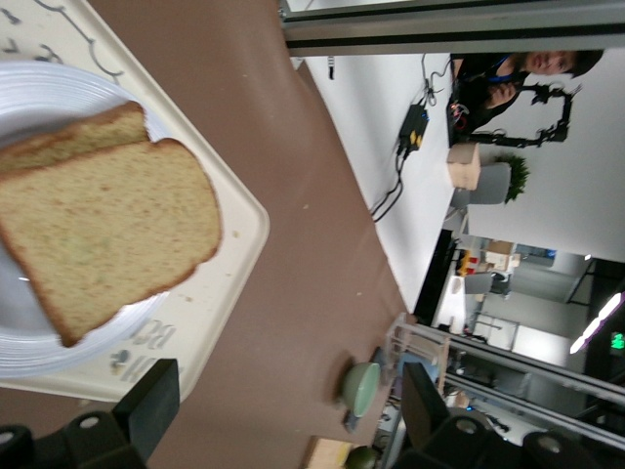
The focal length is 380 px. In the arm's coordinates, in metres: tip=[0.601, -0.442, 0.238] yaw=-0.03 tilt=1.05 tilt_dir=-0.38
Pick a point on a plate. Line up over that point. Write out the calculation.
Plate: pixel (44, 95)
Where the gripper would land: (79, 287)
Gap right in the image ≈ 0.030 m (measured in the arm's xy plane; from this camera angle, the point appears left of the landing spot)
Gap up in the image ≈ 0.118 m
Image right, in the arm's axes = (cos(yaw), sin(yaw)) = (cos(-0.03), sin(-0.03)) = (1.000, -0.030)
Image up, in the arm's axes = (-sin(yaw), cos(yaw)) = (0.030, 1.000)
Move = gap right × image right + gap up × image up = 0.030 × (1.000, -0.030) + 0.118 × (0.030, 1.000) = (0.034, 0.117) m
Target = tip + move = (0.601, -0.442) + (0.034, 0.117) = (0.635, -0.325) m
Length of the move = √(0.034² + 0.117²) = 0.122 m
Already lined up (within 0.02 m)? 0.122 ≥ 0.02, so no
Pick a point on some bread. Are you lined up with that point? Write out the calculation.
Bread: pixel (107, 227)
Where the gripper would land: (79, 287)
Gap right in the image ≈ 0.029 m
Gap up in the image ≈ 0.033 m
Image right, in the arm's axes = (cos(yaw), sin(yaw)) = (cos(-0.03), sin(-0.03)) = (1.000, -0.030)
Image up, in the arm's axes = (-sin(yaw), cos(yaw)) = (0.030, 1.000)
Move = gap right × image right + gap up × image up = 0.029 × (1.000, -0.030) + 0.033 × (0.030, 1.000) = (0.030, 0.032) m
Target = tip + move = (0.601, -0.442) + (0.030, 0.032) = (0.631, -0.410) m
Length of the move = √(0.030² + 0.032²) = 0.044 m
Lined up (within 0.02 m)? 0.044 ≥ 0.02, so no
